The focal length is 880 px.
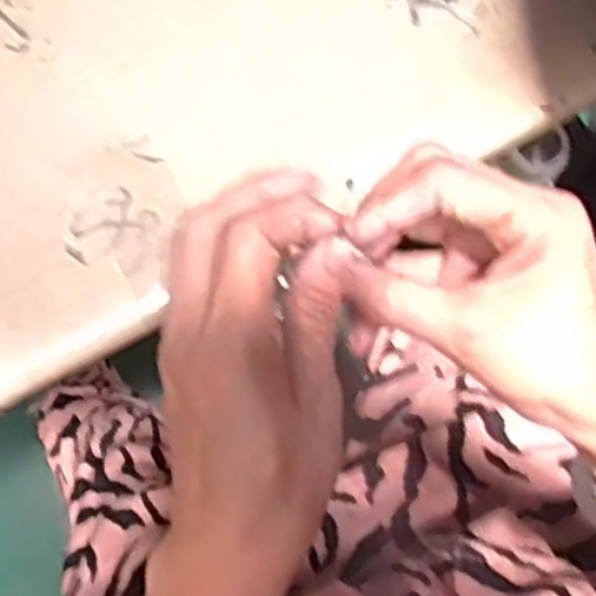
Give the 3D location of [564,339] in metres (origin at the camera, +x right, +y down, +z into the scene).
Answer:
(0.086, 0.013, 0.303)

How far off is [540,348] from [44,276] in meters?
0.262

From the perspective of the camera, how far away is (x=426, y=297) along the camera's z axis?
30.7cm

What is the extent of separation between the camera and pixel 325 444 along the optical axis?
0.286 metres

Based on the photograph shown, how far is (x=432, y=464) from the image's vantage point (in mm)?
591

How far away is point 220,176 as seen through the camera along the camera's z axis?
480 mm

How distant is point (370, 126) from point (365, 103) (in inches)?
0.55

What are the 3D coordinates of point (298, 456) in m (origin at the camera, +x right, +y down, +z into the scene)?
(-0.001, 0.048, 0.277)

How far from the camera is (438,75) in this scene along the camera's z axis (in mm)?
507

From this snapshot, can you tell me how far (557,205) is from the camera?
0.974ft

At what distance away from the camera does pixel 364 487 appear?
58.7 cm

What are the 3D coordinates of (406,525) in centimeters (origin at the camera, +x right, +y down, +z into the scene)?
(6.4, 13.7, 56.1)

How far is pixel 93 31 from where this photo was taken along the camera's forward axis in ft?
1.581

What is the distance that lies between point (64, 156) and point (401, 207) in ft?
0.777

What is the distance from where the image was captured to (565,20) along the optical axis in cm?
52.5
